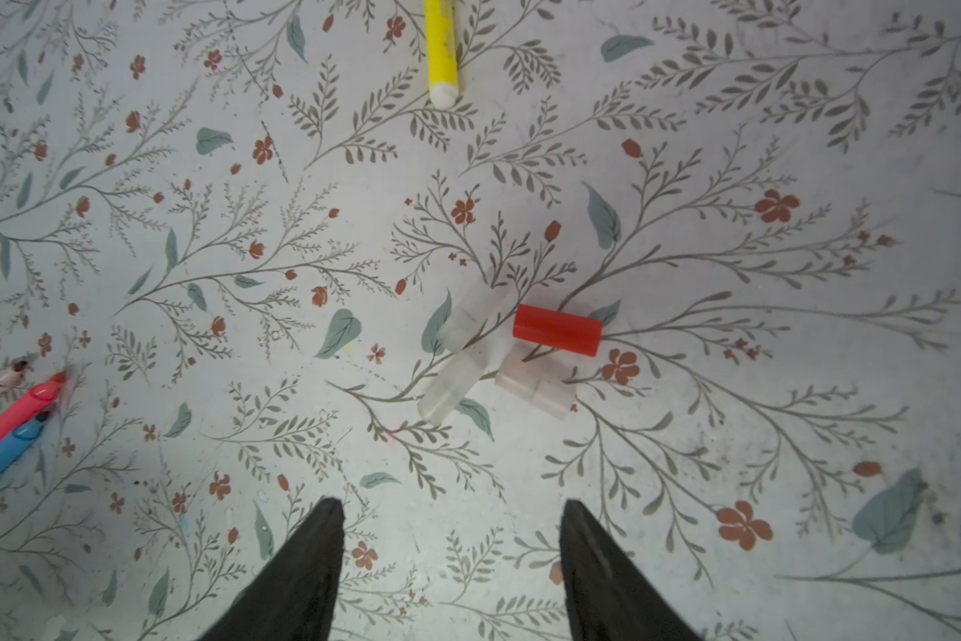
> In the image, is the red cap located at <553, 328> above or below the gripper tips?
above
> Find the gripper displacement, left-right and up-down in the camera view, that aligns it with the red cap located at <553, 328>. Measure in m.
0.048 m to the right and 0.008 m up
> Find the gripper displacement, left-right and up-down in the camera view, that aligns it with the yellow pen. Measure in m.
0.000 m to the left and 0.126 m up
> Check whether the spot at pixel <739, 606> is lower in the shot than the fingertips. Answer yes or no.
yes
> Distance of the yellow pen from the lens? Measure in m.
about 0.190 m
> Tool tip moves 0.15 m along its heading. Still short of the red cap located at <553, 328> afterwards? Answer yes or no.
no
